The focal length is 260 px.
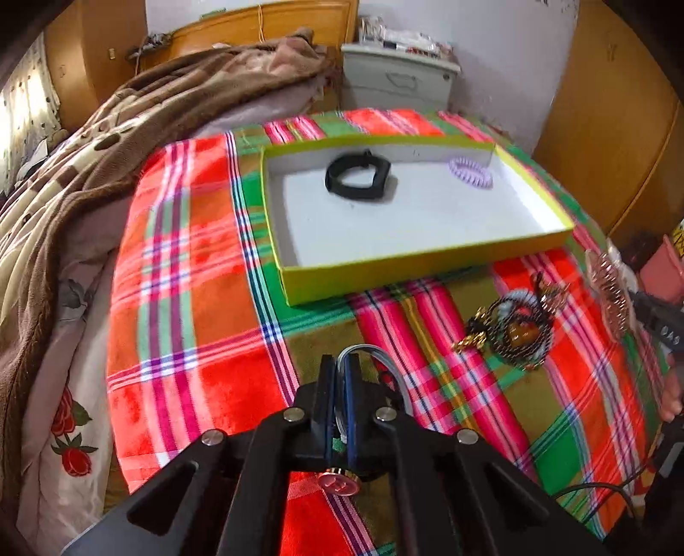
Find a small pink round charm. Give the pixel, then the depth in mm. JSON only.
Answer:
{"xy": [339, 482], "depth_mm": 95}

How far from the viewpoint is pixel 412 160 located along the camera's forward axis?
25.0 centimetres

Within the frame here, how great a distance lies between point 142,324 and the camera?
139mm

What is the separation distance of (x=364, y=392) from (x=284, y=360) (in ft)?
0.189

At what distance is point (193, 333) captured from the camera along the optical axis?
0.459ft

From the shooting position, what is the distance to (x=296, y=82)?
48.3 centimetres

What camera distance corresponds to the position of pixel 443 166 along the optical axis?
0.254 m

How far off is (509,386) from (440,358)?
2.06 inches

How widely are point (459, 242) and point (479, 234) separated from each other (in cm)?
2.7

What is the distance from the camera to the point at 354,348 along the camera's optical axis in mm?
138

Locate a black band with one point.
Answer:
[358,177]

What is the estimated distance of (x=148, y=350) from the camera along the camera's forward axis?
13.0 centimetres

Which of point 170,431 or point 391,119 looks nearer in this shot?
point 170,431

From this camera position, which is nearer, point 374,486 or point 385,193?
point 374,486

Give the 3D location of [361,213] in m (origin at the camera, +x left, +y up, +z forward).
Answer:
(-0.018, 0.064, 0.200)

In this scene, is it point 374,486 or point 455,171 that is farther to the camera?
point 455,171

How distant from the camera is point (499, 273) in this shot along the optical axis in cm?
17.8

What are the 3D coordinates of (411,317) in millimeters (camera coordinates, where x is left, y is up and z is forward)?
(-44, -14, 155)

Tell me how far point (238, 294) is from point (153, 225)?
0.393 feet
